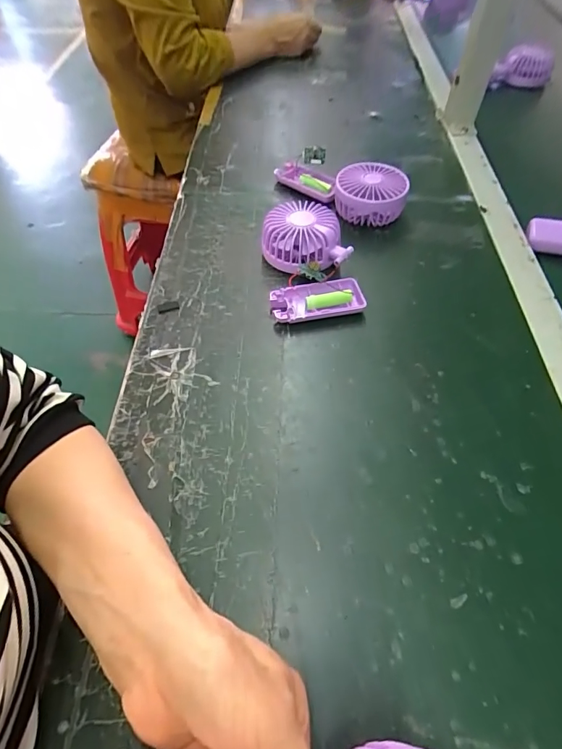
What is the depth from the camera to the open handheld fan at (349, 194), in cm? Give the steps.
Edge pixels: (278, 182), (409, 182)
Real size across the line of sight ≈ 16.9 cm
Size in the image = 409 - 278 = 131 px
Focal length ≈ 430 px
Distance = focal length × real size / size in the image = 430 × 16.9 / 131 = 55.5 cm
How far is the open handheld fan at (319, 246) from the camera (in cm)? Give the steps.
Edge pixels: (307, 201), (307, 322)
Real size across the line of sight ≈ 12.9 cm
Size in the image = 322 - 201 = 121 px
Distance = focal length × real size / size in the image = 430 × 12.9 / 121 = 45.8 cm
